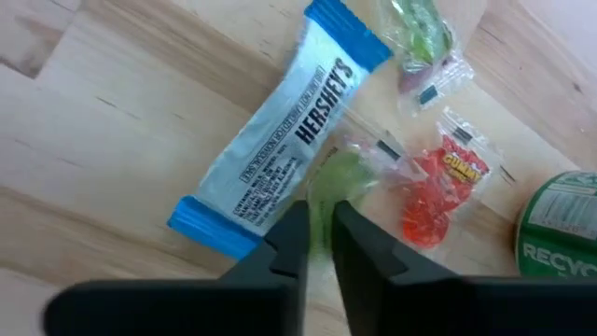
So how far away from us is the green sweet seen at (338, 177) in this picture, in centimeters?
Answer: 11.2
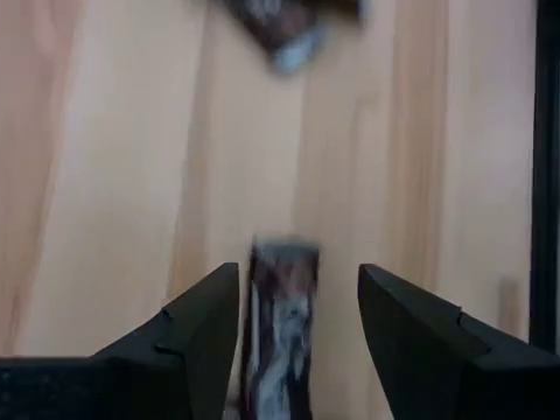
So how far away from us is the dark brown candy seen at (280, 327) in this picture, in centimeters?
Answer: 13.8
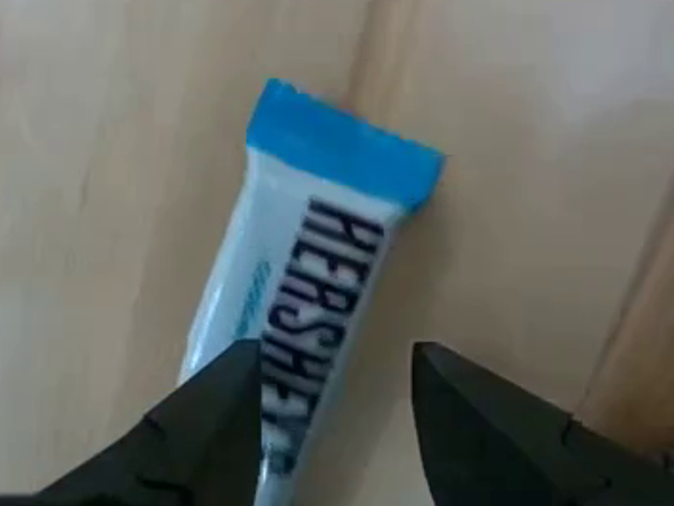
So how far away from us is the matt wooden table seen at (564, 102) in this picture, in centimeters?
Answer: 10.4
